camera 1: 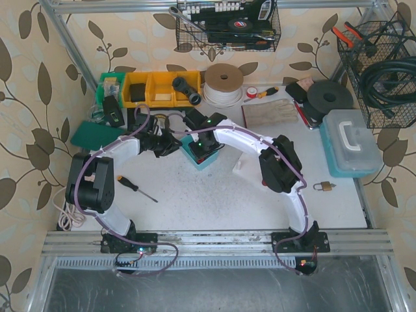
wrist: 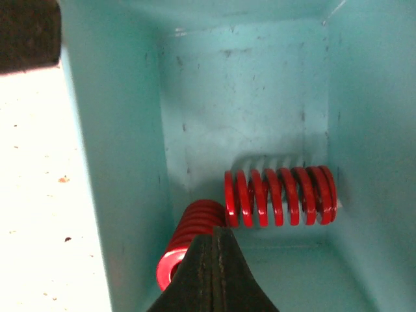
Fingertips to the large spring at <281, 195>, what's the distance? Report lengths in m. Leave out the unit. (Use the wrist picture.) 0.046
